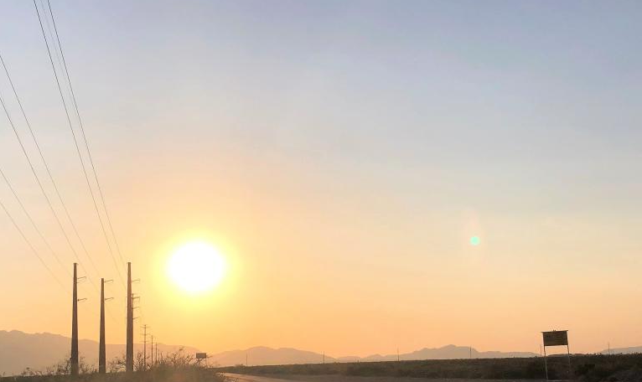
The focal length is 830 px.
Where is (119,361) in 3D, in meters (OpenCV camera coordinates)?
(-12.82, 10.85, 53.06)

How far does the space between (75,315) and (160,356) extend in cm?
3429

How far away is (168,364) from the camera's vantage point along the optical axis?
3198 cm

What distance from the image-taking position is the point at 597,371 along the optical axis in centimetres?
6716

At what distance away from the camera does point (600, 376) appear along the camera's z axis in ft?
209

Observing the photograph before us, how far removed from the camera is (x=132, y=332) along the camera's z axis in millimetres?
79267

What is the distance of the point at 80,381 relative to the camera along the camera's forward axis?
29.6 m

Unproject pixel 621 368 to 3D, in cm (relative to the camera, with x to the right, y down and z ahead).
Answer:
(2577, 1520, 7099)

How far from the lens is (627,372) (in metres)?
62.4

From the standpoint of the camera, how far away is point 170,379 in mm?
26858

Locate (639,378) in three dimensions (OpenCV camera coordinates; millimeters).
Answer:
(22383, 13182, 58238)

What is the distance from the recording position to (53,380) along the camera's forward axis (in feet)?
103

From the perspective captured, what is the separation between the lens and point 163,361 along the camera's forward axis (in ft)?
108
